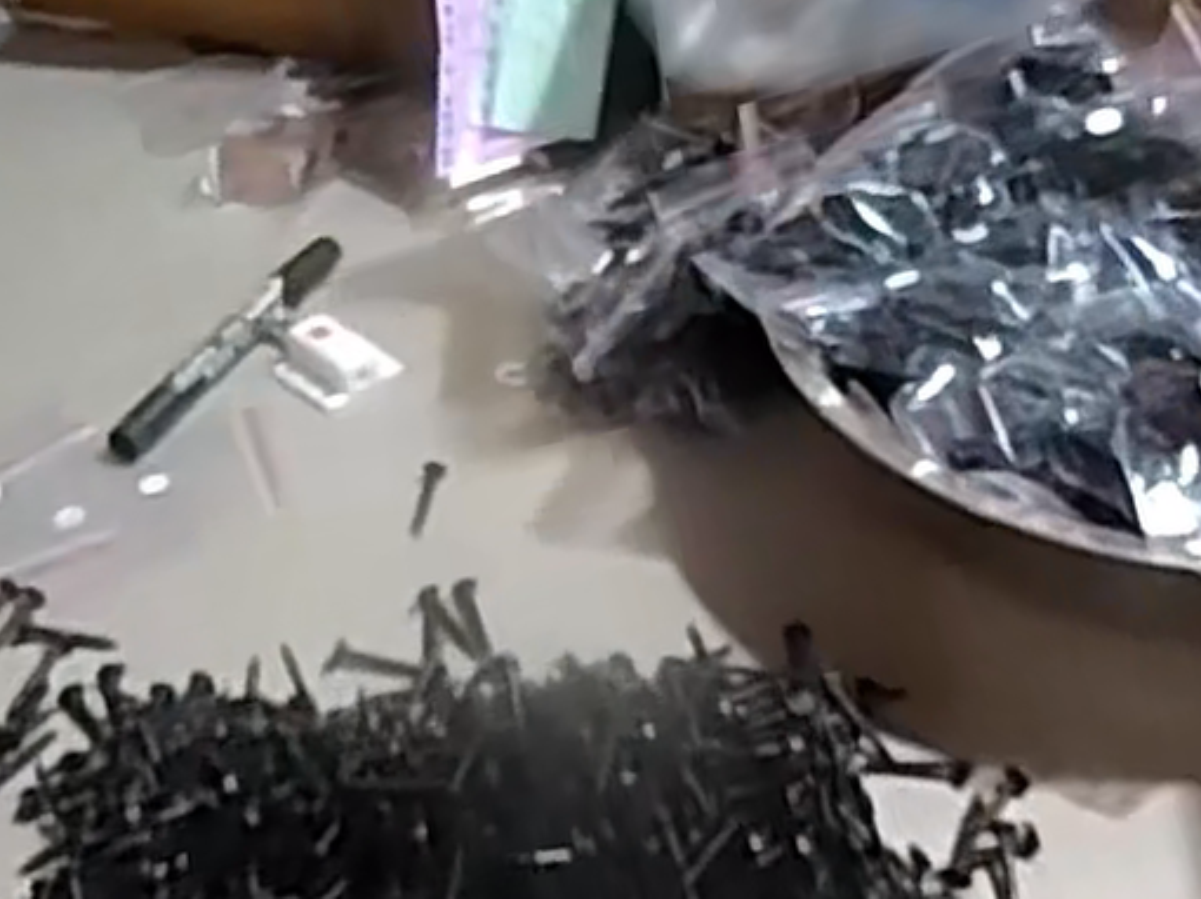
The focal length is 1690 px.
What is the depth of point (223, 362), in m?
0.639
